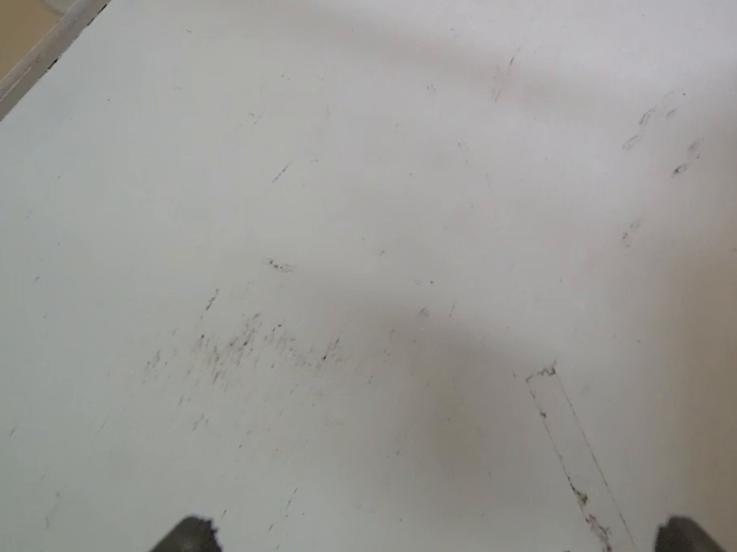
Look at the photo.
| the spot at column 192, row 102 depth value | 28.1 centimetres. |
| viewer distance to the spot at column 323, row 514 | 19.9 centimetres. |
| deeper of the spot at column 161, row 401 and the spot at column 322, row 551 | The spot at column 161, row 401. |
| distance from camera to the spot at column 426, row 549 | 19.0 centimetres. |
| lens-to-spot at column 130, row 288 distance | 24.5 centimetres. |
